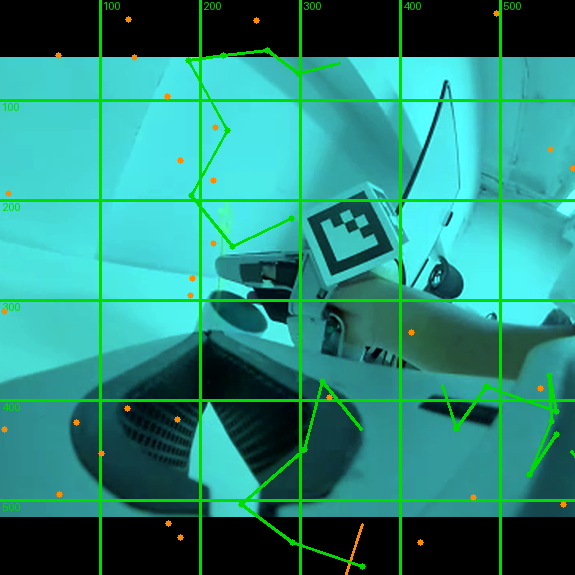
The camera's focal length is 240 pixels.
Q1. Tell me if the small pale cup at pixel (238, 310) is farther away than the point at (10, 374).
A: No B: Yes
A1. B

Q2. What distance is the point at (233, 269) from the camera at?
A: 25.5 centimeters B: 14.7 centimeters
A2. A

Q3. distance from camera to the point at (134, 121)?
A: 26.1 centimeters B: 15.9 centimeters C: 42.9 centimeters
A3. A

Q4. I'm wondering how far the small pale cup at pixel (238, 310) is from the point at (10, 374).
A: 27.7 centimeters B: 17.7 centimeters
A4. A

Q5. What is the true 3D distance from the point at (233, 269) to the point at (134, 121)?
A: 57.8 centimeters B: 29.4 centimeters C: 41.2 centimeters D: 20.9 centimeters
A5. B

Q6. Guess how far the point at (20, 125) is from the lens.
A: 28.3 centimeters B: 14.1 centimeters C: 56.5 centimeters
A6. B

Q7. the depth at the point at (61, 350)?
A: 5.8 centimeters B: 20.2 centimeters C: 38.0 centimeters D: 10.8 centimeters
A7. B

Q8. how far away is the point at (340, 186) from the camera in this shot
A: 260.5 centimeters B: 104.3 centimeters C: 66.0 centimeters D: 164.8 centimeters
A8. B

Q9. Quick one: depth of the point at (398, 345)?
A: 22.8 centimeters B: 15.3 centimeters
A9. A

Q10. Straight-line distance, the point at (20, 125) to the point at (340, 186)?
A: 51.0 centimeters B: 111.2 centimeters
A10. B

